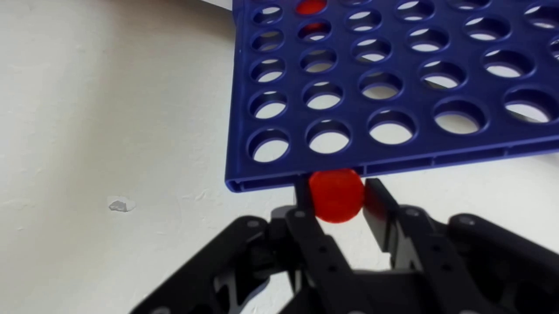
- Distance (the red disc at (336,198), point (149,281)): 17 centimeters.
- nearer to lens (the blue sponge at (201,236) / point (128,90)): No blue sponge visible.
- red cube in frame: No.
